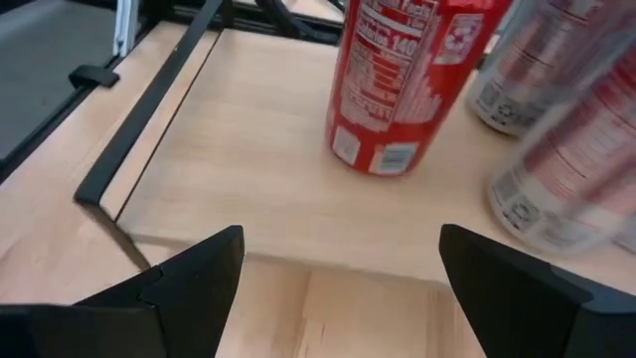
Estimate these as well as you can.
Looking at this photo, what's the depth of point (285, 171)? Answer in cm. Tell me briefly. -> The scene depth at point (285, 171) is 19.3 cm.
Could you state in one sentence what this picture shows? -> The picture shows a black gripper in front of a pale wooden shelf that holds a red can and other cans to its right.
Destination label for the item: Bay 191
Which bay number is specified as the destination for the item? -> Bay 191
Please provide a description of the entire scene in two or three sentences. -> Several cans stand on a light wooden shelf with black metal edging, with a bright red one near the centre and silver and reddish ones to the right. Two black gripper fingers extend into the view from the bottom. Another pale wooden surface is visible below the shelf.
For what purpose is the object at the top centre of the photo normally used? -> Holding a beverage
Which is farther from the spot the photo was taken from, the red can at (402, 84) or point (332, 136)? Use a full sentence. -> Out of the red can at (402, 84) and point (332, 136), the one further from the camera is point (332, 136).
